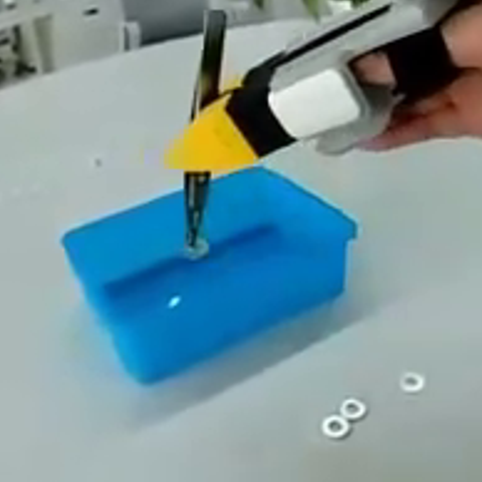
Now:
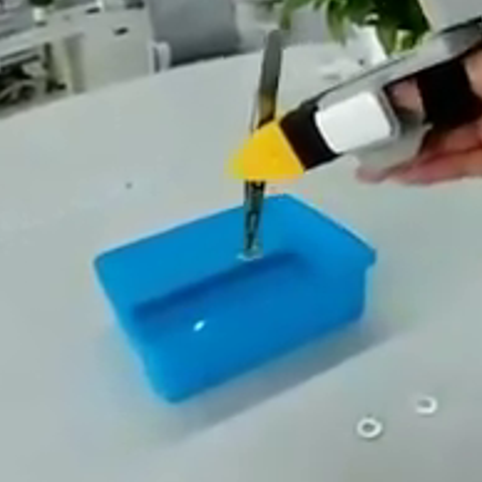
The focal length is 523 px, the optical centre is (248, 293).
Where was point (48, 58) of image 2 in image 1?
[17, 40]
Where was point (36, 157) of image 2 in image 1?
[4, 137]
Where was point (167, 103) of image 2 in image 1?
[137, 80]
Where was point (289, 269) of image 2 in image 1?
[266, 243]
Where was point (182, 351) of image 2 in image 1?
[156, 330]
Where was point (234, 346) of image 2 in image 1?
[211, 323]
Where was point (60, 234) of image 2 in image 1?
[29, 213]
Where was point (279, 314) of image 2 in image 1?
[257, 289]
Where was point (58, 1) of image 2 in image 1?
out of view
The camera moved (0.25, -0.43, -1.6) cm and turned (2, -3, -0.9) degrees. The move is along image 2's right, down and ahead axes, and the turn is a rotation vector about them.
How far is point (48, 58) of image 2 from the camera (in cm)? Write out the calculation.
In image 1: (17, 40)
Lens distortion: too large to triangulate
Depth by eye ~ 387.3 cm
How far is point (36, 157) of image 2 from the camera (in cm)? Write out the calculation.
In image 1: (4, 137)
Lens distortion: too large to triangulate
Depth by eye ~ 72.6 cm
